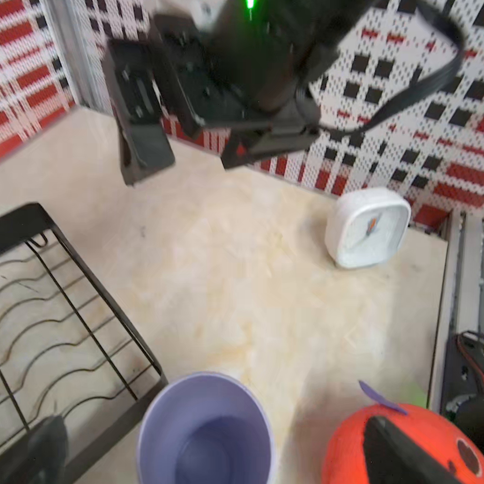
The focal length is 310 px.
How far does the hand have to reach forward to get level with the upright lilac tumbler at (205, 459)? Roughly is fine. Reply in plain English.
Along where the gripper points, the separation between its tips and the upright lilac tumbler at (205, 459) is 0.12 metres.
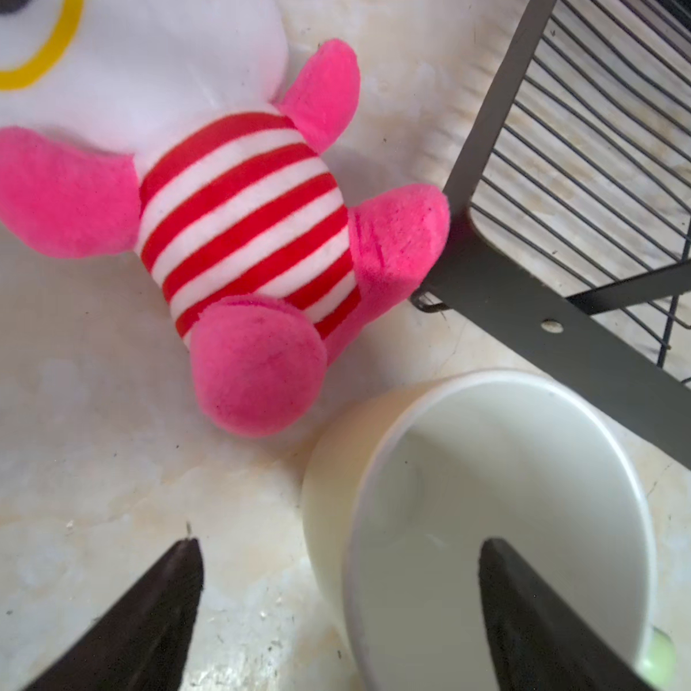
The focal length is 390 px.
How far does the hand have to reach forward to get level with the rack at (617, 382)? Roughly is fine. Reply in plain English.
Along where the gripper points, the separation between its tips and the rack at (617, 382) is 0.08 metres.
